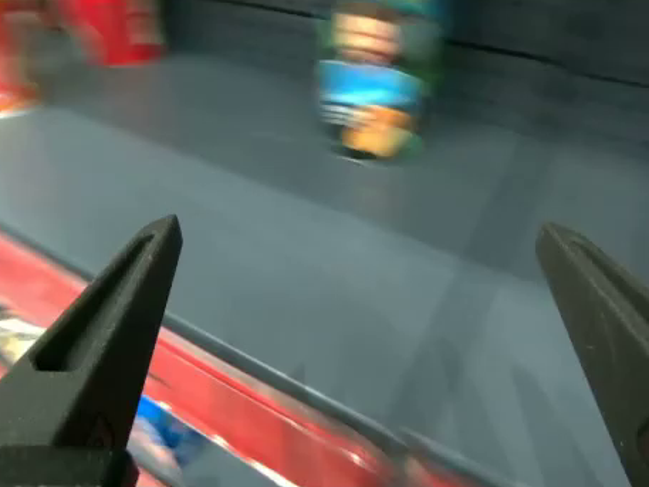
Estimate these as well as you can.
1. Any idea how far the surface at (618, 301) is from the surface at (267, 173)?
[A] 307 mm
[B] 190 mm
A
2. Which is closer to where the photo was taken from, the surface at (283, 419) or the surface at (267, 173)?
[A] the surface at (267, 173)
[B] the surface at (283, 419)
B
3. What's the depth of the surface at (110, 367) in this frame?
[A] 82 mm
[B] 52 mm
A
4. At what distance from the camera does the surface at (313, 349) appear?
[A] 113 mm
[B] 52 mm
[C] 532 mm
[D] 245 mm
D
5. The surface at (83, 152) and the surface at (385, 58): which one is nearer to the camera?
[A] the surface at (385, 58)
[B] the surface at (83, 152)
A
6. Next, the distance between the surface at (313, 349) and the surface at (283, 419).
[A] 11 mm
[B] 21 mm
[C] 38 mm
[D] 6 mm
C
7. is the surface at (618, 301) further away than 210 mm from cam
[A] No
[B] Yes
A
